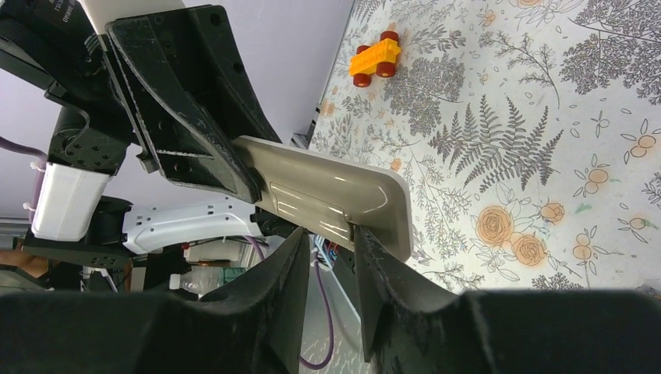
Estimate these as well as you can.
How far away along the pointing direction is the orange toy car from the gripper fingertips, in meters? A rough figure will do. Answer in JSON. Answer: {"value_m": 0.39}
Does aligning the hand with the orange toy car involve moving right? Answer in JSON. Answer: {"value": true}
